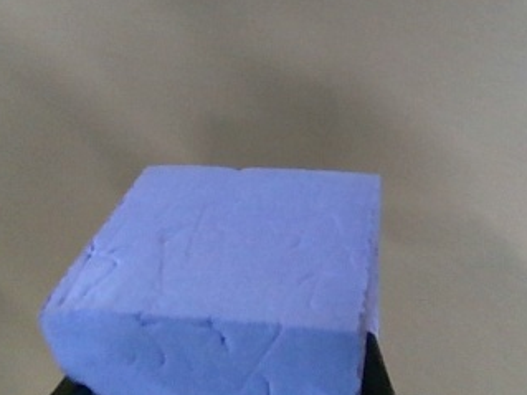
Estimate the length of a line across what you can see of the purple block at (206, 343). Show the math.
Actual size ≈ 6.0 cm
Edges: (48, 341), (362, 346)
Apparent size = √((362 - 48)² + (346 - 341)²) = 314 px
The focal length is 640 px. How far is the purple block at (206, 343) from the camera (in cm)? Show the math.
Depth = focal length × actual size / apparent size = 640 × 6.0 / 314 = 12.2 cm
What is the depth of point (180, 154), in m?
0.251
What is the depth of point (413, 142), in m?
0.218
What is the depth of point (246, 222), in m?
0.145
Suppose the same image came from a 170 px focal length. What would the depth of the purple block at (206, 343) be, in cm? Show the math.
Depth = focal length × actual size / apparent size = 170 × 6.0 / 314 = 3.2 cm
